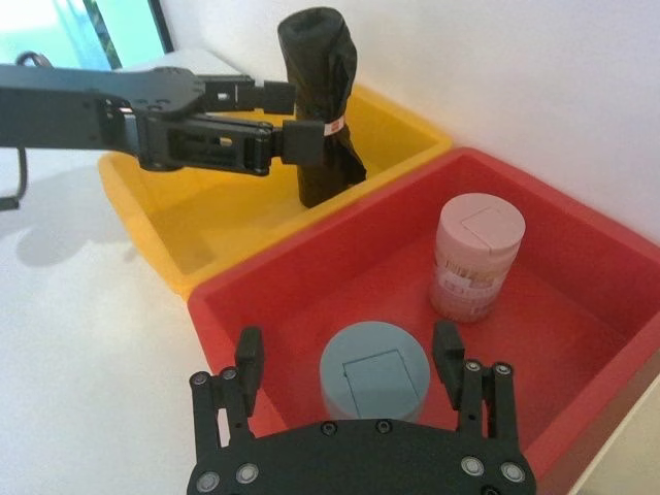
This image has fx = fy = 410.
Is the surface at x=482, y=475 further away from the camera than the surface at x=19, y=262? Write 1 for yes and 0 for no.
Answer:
0
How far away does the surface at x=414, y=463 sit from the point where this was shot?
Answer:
approx. 3.9 in
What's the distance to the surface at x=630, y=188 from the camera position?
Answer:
approx. 9.8 in
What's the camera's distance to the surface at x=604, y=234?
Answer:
approx. 9.8 in
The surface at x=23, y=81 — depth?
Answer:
approx. 6.6 in
